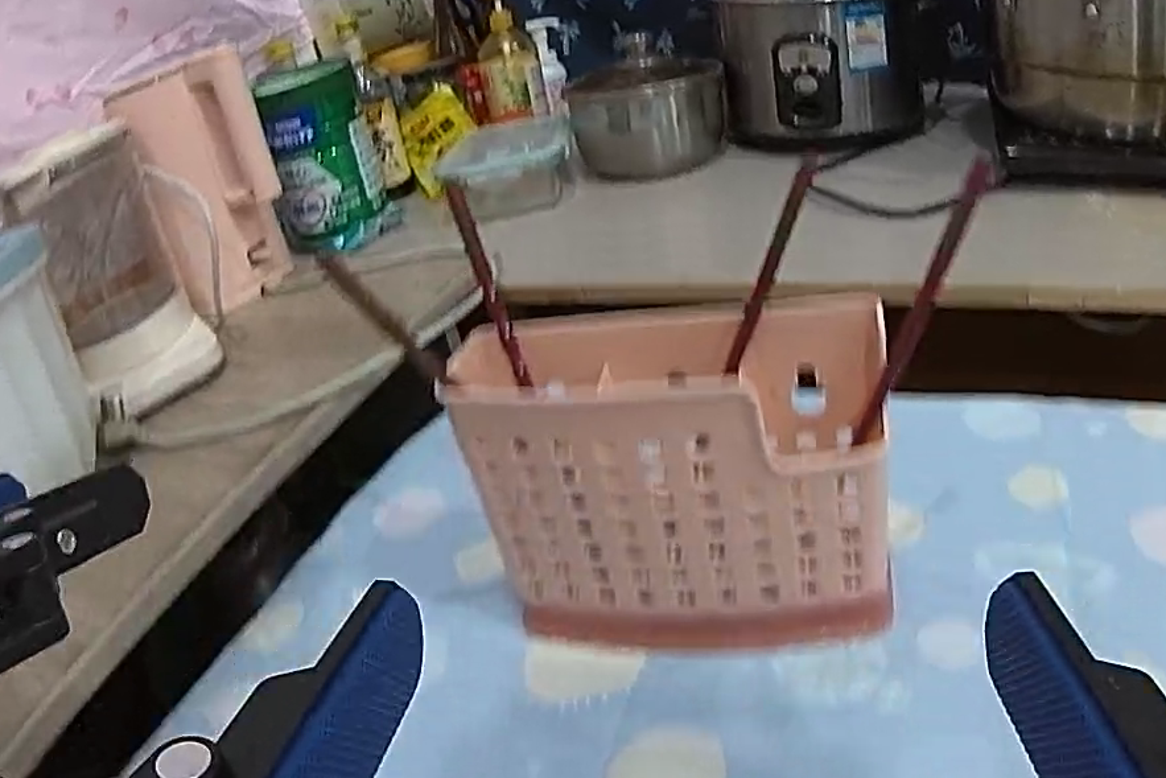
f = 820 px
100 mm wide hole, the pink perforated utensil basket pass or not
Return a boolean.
False
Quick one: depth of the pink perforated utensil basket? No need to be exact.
The camera is separated from the pink perforated utensil basket by 341 mm.
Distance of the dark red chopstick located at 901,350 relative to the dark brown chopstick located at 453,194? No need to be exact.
The straight-line distance between the dark brown chopstick located at 453,194 and the dark red chopstick located at 901,350 is 217 mm.
